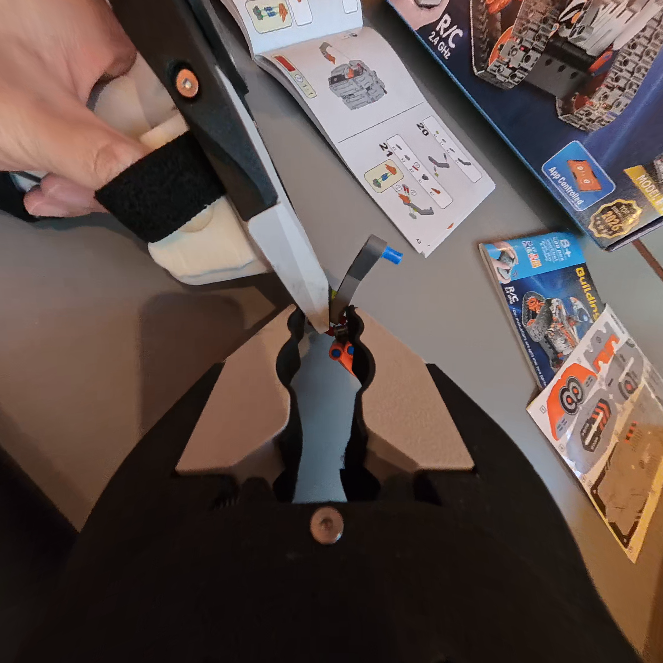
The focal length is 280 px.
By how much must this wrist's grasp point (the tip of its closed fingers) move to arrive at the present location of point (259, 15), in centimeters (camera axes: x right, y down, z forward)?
(-4.7, -20.2, 3.6)

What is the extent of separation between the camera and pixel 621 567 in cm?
19.3

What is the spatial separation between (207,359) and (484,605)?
0.13 metres

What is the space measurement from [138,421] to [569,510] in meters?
0.27

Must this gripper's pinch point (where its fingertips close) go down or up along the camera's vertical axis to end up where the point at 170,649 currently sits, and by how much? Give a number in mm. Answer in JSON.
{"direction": "down", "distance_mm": 56}

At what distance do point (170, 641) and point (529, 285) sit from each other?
281mm

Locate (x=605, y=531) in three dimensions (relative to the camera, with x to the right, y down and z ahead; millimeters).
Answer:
(193, 142, 197)

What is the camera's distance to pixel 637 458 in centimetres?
22.6

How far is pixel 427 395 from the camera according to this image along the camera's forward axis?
0.08 meters

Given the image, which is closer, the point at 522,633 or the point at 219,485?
the point at 522,633

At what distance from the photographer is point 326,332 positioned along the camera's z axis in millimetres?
142

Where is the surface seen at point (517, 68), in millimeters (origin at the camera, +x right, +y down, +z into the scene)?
(145, -206, 217)

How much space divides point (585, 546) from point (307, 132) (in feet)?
1.13

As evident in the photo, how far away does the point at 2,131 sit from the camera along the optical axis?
0.08m

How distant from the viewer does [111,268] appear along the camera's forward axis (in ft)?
0.45

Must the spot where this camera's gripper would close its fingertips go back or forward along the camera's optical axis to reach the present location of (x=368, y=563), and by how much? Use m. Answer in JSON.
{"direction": "back", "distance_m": 0.108}

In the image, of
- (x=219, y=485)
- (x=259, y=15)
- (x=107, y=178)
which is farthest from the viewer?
(x=259, y=15)

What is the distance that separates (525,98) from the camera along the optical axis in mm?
223

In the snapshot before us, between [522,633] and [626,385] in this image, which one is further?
[626,385]

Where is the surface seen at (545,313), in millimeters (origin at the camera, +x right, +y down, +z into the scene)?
(178, -15, 231)

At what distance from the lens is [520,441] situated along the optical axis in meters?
0.19

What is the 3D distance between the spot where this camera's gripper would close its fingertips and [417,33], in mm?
263

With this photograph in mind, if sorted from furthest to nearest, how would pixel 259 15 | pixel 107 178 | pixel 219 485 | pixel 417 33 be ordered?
pixel 417 33 > pixel 259 15 > pixel 107 178 > pixel 219 485

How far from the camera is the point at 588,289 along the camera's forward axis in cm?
26.0

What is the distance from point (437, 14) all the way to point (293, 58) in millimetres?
131

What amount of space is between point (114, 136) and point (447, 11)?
283mm

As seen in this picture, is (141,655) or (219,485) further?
(219,485)
